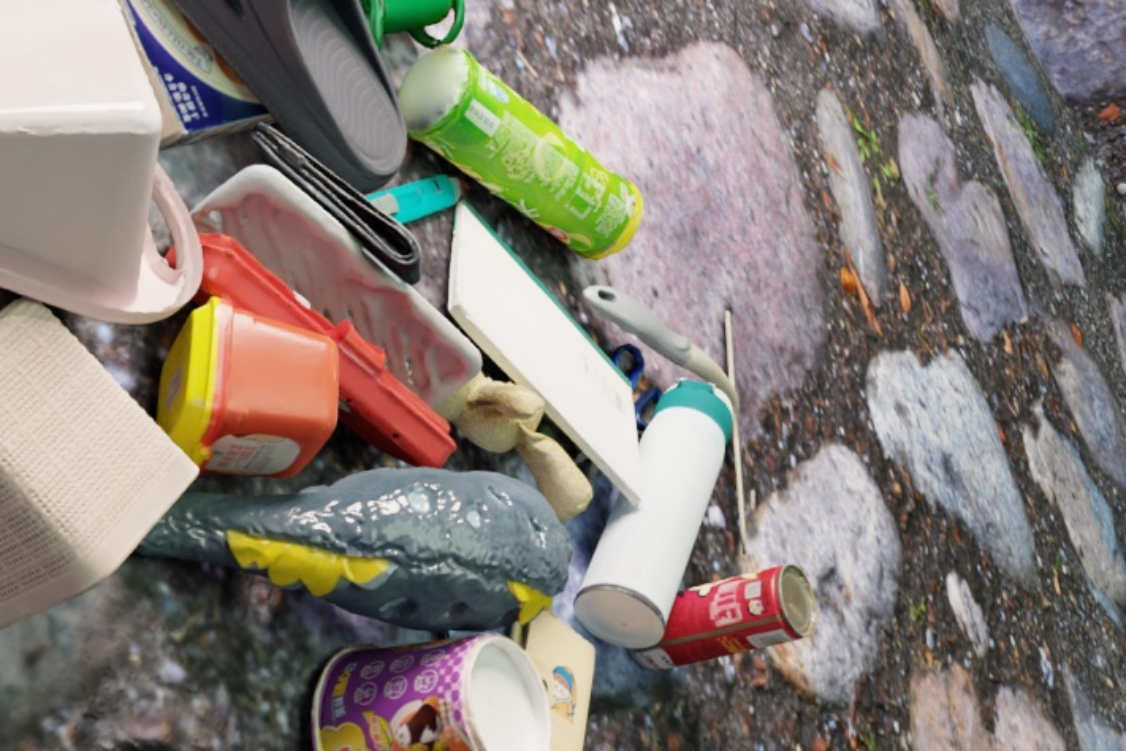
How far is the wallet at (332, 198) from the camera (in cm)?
85.9
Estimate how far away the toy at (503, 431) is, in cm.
95.6
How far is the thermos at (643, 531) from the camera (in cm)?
108.0
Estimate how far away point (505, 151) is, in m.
1.042
